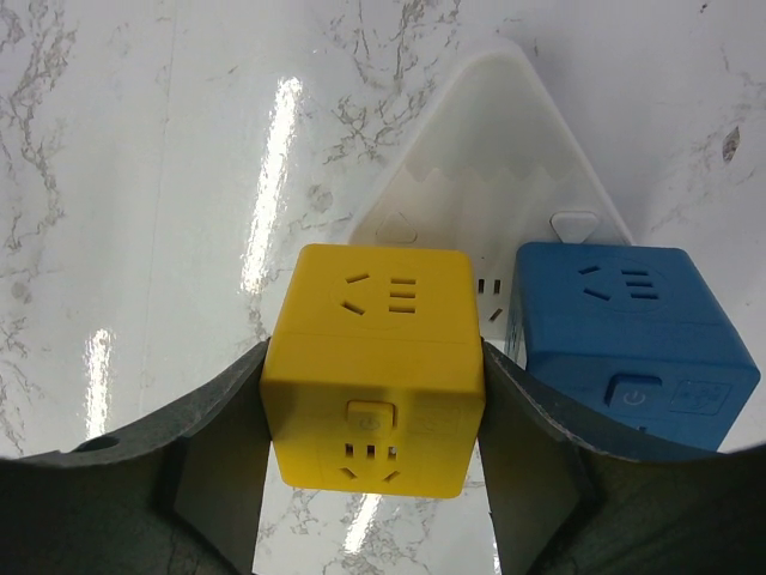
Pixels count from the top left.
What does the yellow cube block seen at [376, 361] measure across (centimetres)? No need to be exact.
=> 6 cm
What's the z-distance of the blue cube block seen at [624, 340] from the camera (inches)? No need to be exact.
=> 5 in
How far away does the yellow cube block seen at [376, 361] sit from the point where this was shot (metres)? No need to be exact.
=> 0.12 m
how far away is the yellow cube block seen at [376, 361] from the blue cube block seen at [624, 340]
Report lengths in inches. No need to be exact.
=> 3 in
